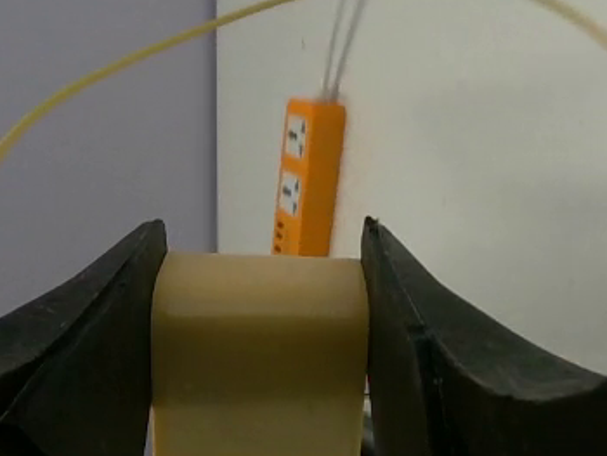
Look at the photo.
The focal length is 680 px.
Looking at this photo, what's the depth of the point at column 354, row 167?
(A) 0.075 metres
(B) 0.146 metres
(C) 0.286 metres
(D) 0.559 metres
D

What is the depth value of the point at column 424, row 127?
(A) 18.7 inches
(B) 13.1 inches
A

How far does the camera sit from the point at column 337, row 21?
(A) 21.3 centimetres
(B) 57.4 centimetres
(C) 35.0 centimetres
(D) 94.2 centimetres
B

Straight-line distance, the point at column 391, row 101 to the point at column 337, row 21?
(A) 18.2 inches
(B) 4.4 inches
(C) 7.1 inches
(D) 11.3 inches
B

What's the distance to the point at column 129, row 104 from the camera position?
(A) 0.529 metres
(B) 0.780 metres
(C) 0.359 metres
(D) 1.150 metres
B

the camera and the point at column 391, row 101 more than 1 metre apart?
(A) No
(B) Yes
A

